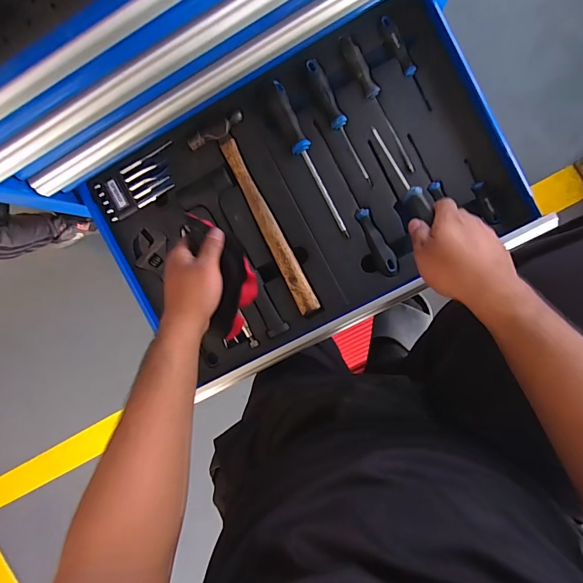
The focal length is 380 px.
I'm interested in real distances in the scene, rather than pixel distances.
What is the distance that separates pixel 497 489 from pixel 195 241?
379 millimetres

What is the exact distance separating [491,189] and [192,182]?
455 millimetres

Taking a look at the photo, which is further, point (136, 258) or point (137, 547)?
point (136, 258)

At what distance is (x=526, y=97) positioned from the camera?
121.4cm

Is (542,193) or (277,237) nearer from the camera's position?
(277,237)

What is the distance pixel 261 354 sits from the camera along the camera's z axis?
1.976 ft

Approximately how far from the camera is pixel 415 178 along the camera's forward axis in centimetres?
57.2

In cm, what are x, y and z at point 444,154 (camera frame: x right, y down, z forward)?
(22.5, -20.2, 56.2)

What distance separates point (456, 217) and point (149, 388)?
0.349 m

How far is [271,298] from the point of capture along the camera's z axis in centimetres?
60.8

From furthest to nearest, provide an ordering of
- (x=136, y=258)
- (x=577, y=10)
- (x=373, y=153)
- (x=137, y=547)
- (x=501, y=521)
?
(x=577, y=10), (x=136, y=258), (x=373, y=153), (x=137, y=547), (x=501, y=521)

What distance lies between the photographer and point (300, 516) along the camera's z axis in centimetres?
27.4

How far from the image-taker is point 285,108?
1.922 feet

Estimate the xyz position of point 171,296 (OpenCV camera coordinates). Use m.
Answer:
(-0.133, 0.005, 0.427)

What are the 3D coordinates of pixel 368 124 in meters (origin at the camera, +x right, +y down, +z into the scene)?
(0.115, -0.248, 0.570)

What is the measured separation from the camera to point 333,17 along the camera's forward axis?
0.514 meters

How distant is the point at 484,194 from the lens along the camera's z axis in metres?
0.562

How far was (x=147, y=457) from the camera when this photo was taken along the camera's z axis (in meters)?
0.343

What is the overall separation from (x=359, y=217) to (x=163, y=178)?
321 millimetres

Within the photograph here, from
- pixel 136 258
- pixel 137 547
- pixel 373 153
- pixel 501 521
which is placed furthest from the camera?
pixel 136 258

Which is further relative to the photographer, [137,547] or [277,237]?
[277,237]

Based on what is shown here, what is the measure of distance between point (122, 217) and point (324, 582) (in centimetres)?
58.2

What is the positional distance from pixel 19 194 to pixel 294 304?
1.352 feet
